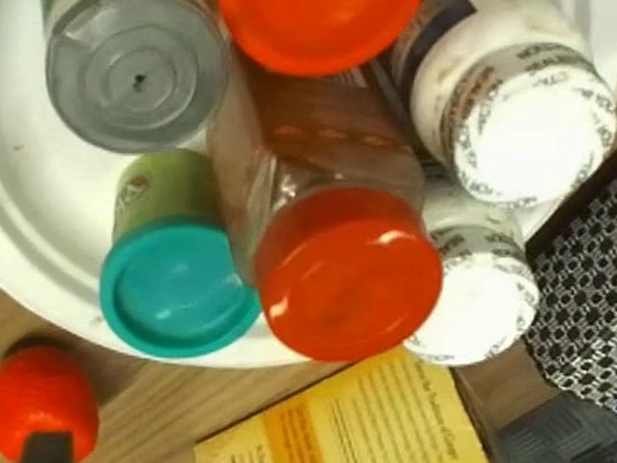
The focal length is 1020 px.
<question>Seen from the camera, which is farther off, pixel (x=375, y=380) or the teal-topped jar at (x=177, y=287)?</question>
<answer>pixel (x=375, y=380)</answer>
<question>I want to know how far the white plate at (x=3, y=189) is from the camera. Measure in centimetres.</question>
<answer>32.0 cm</answer>
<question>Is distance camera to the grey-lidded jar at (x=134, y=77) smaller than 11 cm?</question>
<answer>no</answer>
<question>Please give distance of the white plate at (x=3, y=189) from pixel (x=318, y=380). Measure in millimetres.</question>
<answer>158 mm</answer>
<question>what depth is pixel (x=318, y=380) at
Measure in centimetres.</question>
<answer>41.5 cm</answer>
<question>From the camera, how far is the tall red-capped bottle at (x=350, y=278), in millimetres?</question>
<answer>244 mm</answer>
